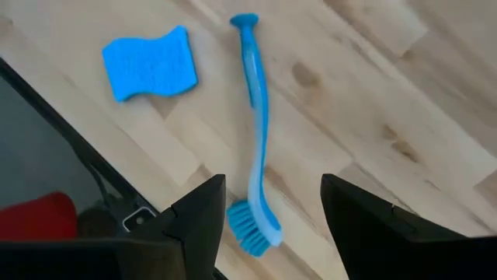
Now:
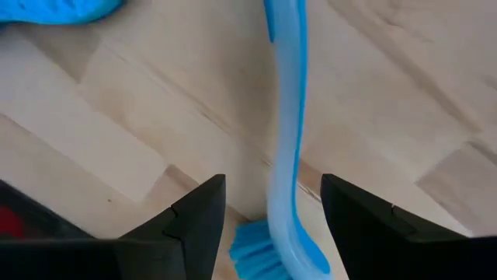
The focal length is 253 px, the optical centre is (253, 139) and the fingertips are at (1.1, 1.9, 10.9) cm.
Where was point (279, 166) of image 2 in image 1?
[255, 166]
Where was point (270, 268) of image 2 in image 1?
[252, 232]
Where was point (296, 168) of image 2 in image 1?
[262, 170]
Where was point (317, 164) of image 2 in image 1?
[275, 168]
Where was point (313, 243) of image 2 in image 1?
[272, 213]
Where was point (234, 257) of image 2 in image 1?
[232, 226]
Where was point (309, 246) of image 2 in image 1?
[269, 213]
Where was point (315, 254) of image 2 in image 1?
[273, 220]
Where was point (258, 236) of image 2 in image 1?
[244, 212]
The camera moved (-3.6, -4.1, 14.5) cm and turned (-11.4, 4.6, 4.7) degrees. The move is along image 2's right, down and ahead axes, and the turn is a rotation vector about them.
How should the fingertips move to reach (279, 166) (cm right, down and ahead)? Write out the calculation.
Same point in image 1: (255, 166)
Lens distortion: small
With the camera's turn undone = (255, 166) rotated by (11.4, -4.6, -4.7) degrees = (235, 116)
Disparity in y = 116 - 166 = -50 px
Pixels from centre = 116 - 139 = -23 px
Depth = (focal length * move down - pixels from centre * move ahead) / disparity = (253 * (-4.1) - (-23) * 14.5) / (-50) = (-1037.3 - (-333.5)) / (-50) = -703.8 / (-50) = 14.1 cm
Right of the camera = (x - centre x) * depth / focal length = (279 - 253) * 14.1 / 253 = 1.4 cm
Down from the camera = (y - centre y) * depth / focal length = (166 - 139) * 14.1 / 253 = 1.5 cm
From the fingertips = (right, down, depth) - fingertips = (1.4, 1.5, 14.1) - (1.1, 1.9, 10.9) = (0.3, -0.4, 3.2) cm
Would closing now pinch that exact spot? no
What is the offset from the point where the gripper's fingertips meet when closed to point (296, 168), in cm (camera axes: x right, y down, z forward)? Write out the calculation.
Same point in image 1: (262, 170)
Lens distortion: small
With the camera's turn undone = (262, 170) rotated by (11.4, -4.6, -4.7) degrees = (242, 119)
Disparity in x = 242 - 296 = -54 px
Pixels from centre = 242 - 253 = -11 px
Depth = (focal length * move right - pixels from centre * move ahead) / disparity = (253 * (-3.6) - (-11) * 14.5) / (-54) = (-910.8 - (-159.5)) / (-54) = -751.3 / (-54) = 13.9 cm
Right of the camera = (x - centre x) * depth / focal length = (296 - 253) * 13.9 / 253 = 2.4 cm
Down from the camera = (y - centre y) * depth / focal length = (168 - 139) * 13.9 / 253 = 1.6 cm
From the fingertips = (right, down, depth) - fingertips = (2.4, 1.6, 13.9) - (1.1, 1.9, 10.9) = (1.3, -0.3, 3.0) cm
Would closing now pinch that exact spot? no
